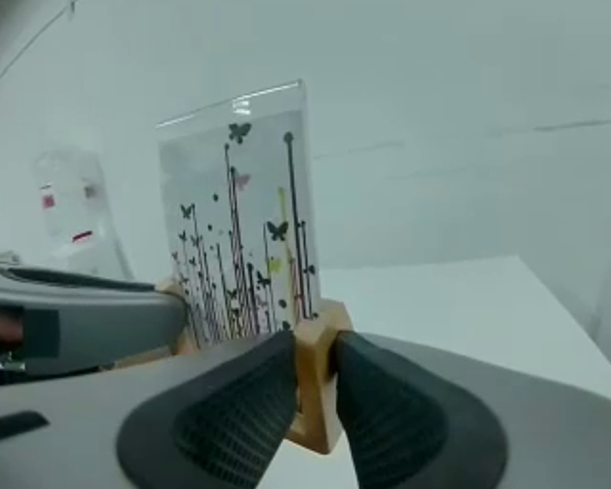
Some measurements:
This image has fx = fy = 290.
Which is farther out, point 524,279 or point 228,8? As for point 524,279 and point 228,8, the farther away is point 228,8.
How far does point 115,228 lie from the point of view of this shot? In camera coordinates, point 115,228 has a depth of 135.1 centimeters.
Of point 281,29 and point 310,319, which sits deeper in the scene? For point 281,29 versus point 310,319, the deeper object is point 281,29.
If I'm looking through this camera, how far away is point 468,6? Along the camera's viewing axis, point 468,6 is 59.8 centimeters out.
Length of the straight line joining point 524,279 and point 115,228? The vector from point 524,279 to point 115,228 has a length of 166.5 centimeters.
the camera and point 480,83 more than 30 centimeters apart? Yep
